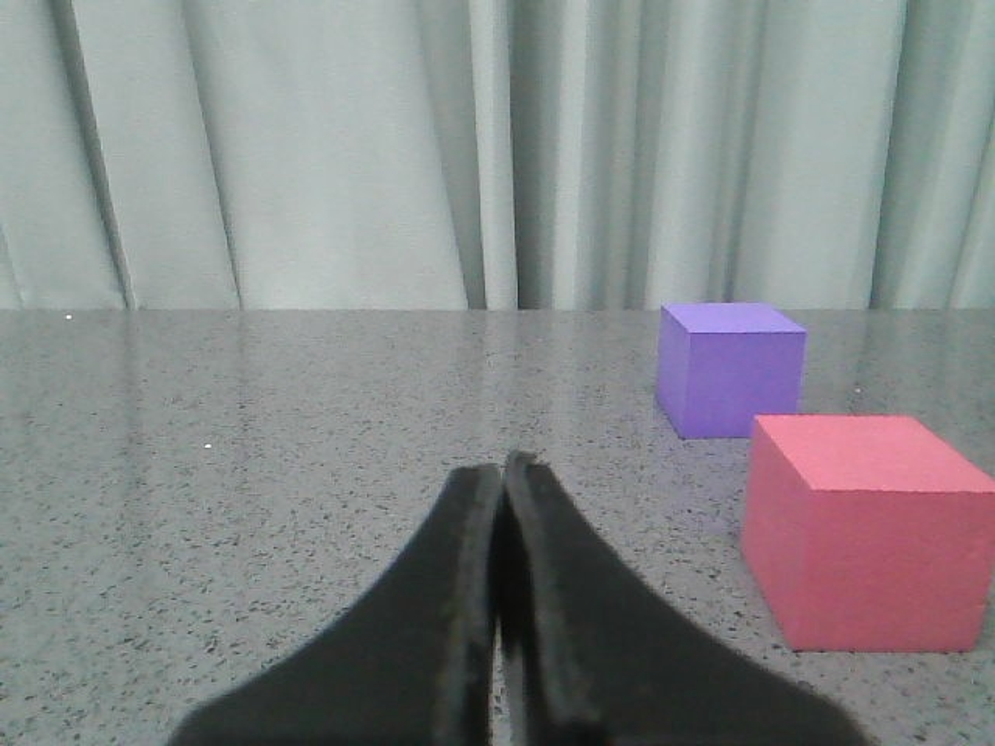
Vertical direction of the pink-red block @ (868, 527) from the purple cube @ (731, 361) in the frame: down
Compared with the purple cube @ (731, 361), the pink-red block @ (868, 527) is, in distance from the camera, closer.
